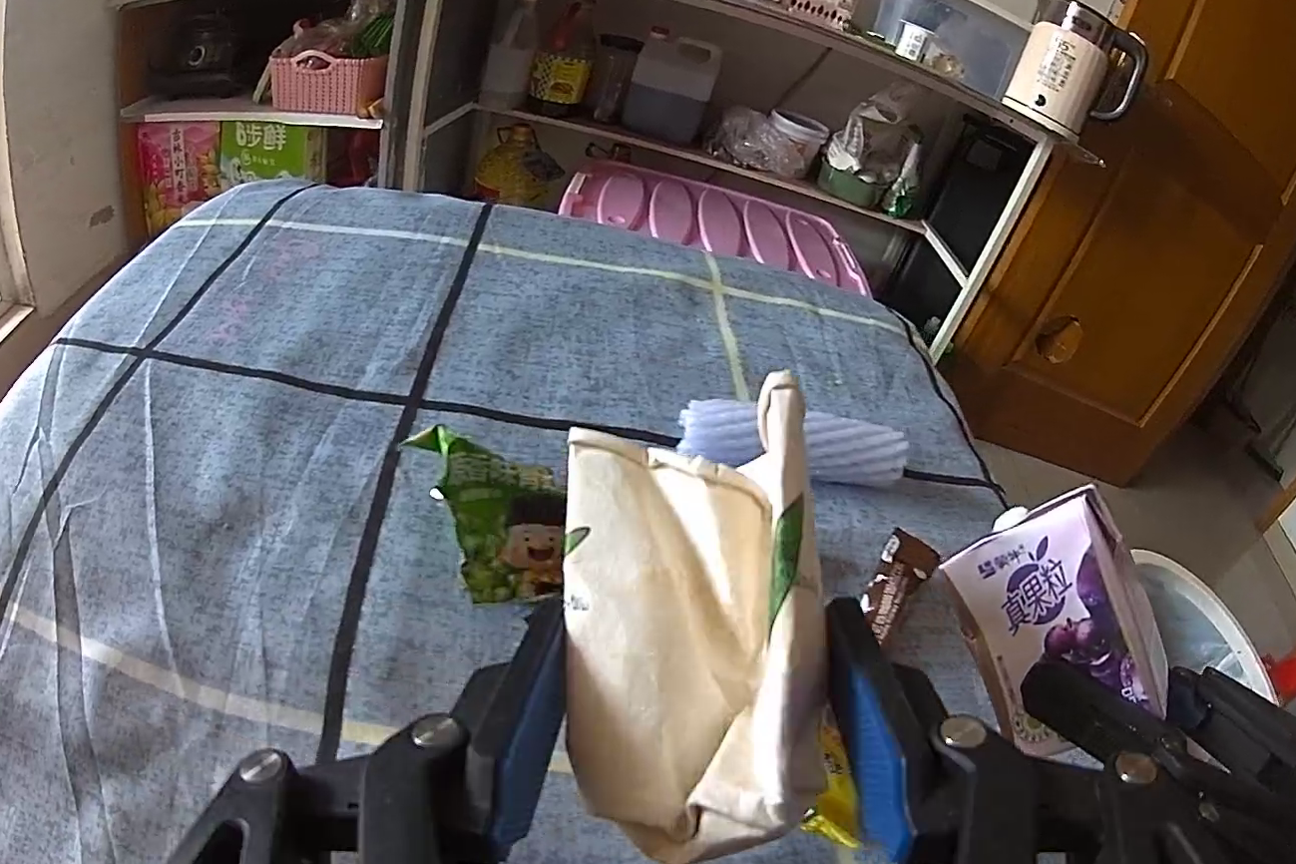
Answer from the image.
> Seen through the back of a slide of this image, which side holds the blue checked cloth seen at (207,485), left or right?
Right
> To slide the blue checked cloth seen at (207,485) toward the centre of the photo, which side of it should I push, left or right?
Left
